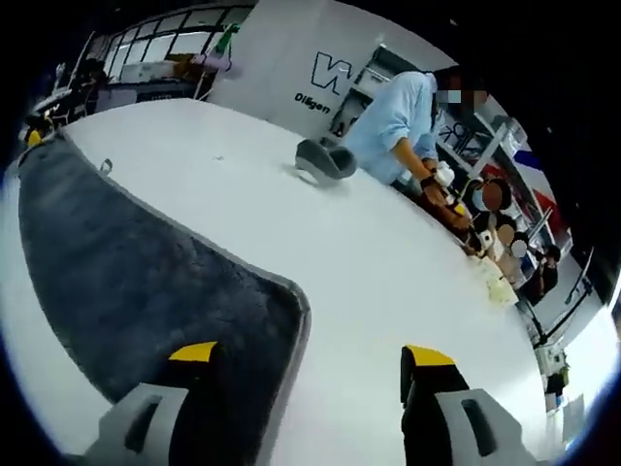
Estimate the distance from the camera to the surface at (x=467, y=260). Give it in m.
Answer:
Around 0.69 meters.
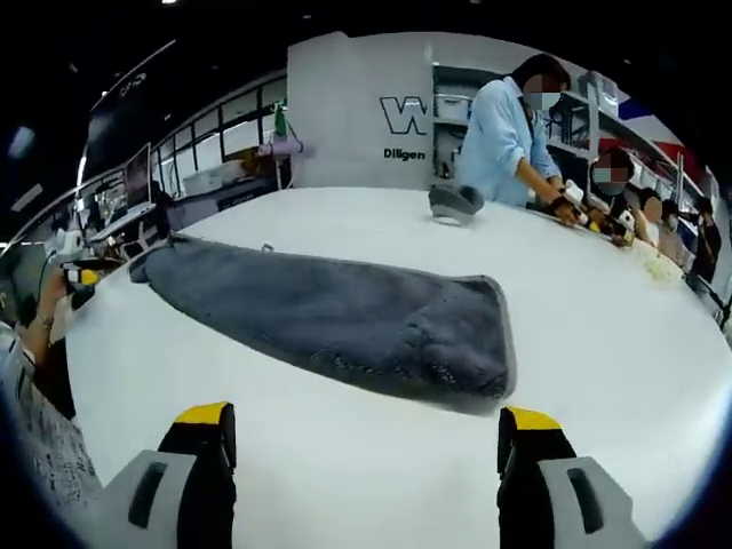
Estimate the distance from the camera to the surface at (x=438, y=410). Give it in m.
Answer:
Around 0.16 meters.
